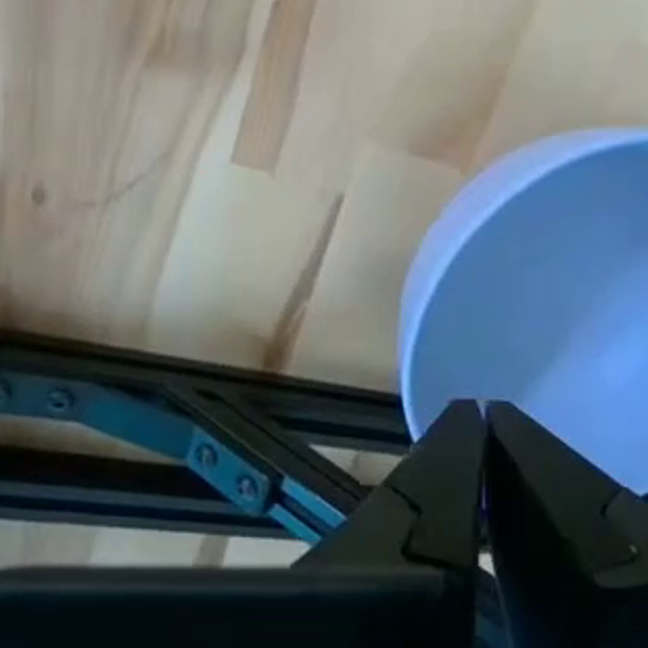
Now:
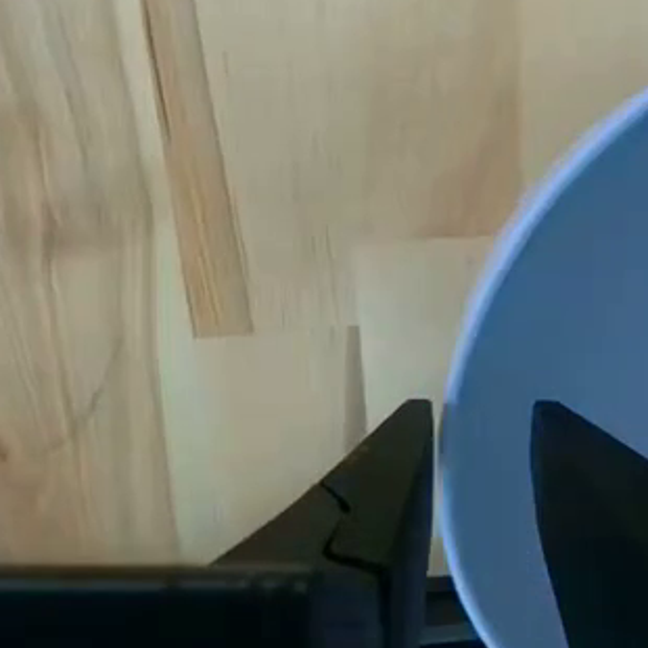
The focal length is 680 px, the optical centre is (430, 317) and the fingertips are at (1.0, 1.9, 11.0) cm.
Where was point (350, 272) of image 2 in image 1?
[354, 158]
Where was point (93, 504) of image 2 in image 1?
[97, 257]
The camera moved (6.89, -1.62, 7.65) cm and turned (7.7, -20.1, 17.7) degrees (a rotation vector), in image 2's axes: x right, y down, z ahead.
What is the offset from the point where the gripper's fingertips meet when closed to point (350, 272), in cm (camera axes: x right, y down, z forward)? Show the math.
Same point in image 1: (354, 158)
Lens distortion: small
Corrected for the turn = (354, 158) rotated by (-7.7, 20.1, -17.7) degrees = (561, 244)
Shift in x = 561 − 350 = 211 px
Pixels from centre = 561 − 430 = 131 px
Depth = (focal length × move right − pixels from centre × move ahead) ÷ shift = (680 × 6.89 − 131 × 7.65) ÷ 211 = (4685.2 − 1002.15) ÷ 211 = 3683.05 ÷ 211 = 17.5 cm
Right of the camera = (x − centre x) × depth ÷ focal length = (350 − 430) × 17.5 ÷ 680 = -2.1 cm
Down from the camera = (y − centre y) × depth ÷ focal length = (272 − 317) × 17.5 ÷ 680 = -1.2 cm
Offset = (right, down, depth) − fingertips = (-2.1, -1.2, 17.5) − (1.0, 1.9, 11.0) = (-3.1, -3.1, 6.5) cm
Would the fingertips close on that exact spot? no
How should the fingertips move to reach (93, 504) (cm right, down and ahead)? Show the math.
Same point in image 1: (97, 257)
Lens distortion: small
Corrected for the turn = (97, 257) rotated by (-7.7, 20.1, -17.7) degrees = (366, 409)
Shift in x = 366 − 93 = 273 px
Pixels from centre = 366 − 430 = -64 px
Depth = (focal length × move right − pixels from centre × move ahead) ÷ shift = (680 × 6.89 − (-64) × 7.65) ÷ 273 = (4685.2 − (-489.6)) ÷ 273 = 5174.8 ÷ 273 = 19.0 cm
Right of the camera = (x − centre x) × depth ÷ focal length = (93 − 430) × 19.0 ÷ 680 = -9.4 cm
Down from the camera = (y − centre y) × depth ÷ focal length = (504 − 317) × 19.0 ÷ 680 = 5.2 cm
Offset = (right, down, depth) − fingertips = (-9.4, 5.2, 19.0) − (1.0, 1.9, 11.0) = (-10.4, 3.3, 8.0) cm
Would the fingertips close on that exact spot? no
